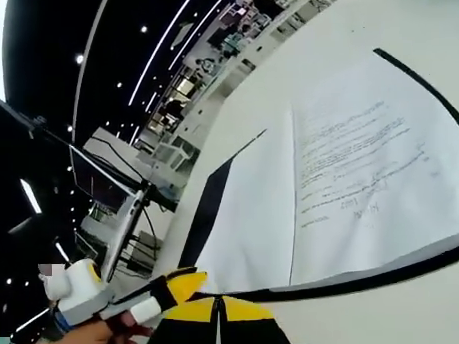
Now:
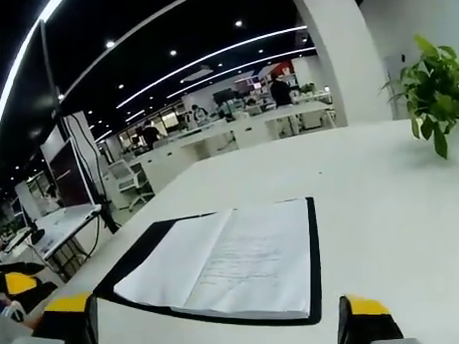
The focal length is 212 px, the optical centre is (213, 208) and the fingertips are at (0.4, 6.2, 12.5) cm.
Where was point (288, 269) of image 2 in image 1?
[434, 137]
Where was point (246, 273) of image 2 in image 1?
[370, 177]
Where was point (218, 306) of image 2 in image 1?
[353, 260]
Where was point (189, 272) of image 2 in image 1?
[277, 217]
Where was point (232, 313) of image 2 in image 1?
[383, 265]
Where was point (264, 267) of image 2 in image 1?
[392, 153]
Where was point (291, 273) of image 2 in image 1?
[443, 141]
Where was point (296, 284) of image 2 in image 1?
out of view
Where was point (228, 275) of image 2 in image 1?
[341, 194]
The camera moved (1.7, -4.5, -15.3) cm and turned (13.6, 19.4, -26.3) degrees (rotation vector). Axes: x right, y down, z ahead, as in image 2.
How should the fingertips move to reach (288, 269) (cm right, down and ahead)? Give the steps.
Match in image 1: (434, 137)
Lens distortion: too large to triangulate
Depth by eye ≈ 28.9 cm
Right of the camera ≈ 11.0 cm
Down from the camera ≈ 9.0 cm
From the fingertips = (right, down, depth) - fingertips = (11.0, 9.0, 28.9) - (0.4, 6.2, 12.5) = (10.6, 2.8, 16.4) cm
If I closed now, would that point be between the fingertips? no
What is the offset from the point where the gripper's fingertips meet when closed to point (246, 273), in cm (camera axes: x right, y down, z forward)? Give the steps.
Match in image 1: (370, 177)
Lens distortion: too large to triangulate
Depth by eye ≈ 31.9 cm
Right of the camera ≈ 5.1 cm
Down from the camera ≈ 10.3 cm
From the fingertips = (right, down, depth) - fingertips = (5.1, 10.3, 31.9) - (0.4, 6.2, 12.5) = (4.7, 4.1, 19.4) cm
If I closed now, would that point be between the fingertips? no
